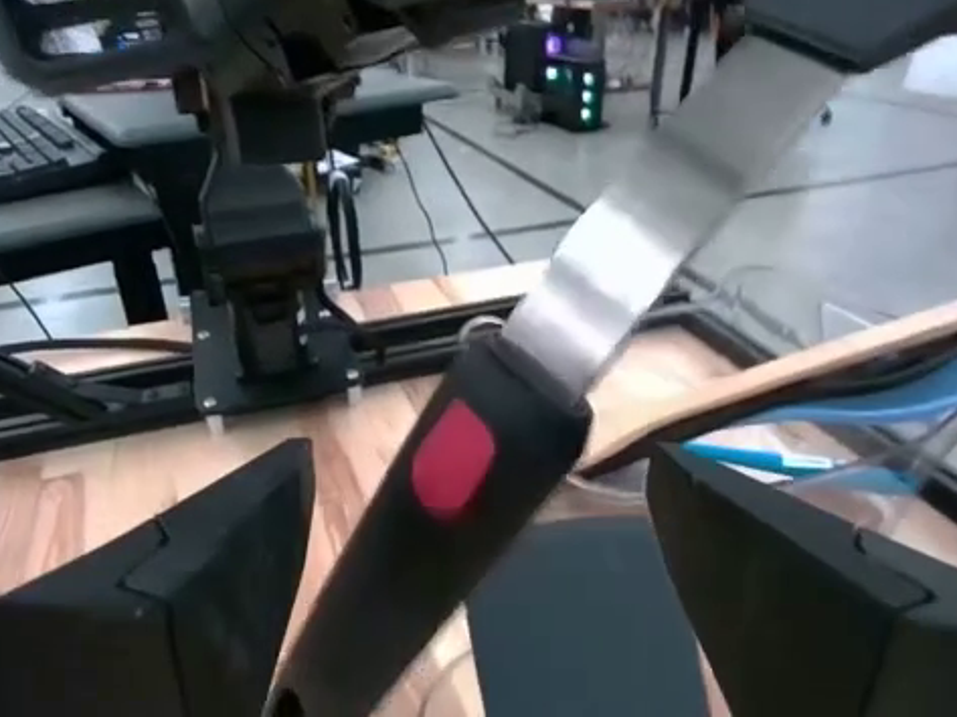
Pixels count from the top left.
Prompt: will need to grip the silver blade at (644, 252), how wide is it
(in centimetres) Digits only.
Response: 1.7

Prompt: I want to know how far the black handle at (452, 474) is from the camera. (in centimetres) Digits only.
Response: 11.4

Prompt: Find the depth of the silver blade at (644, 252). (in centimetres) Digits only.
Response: 10.4

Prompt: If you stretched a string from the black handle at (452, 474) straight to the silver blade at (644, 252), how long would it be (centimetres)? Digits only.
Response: 4.8

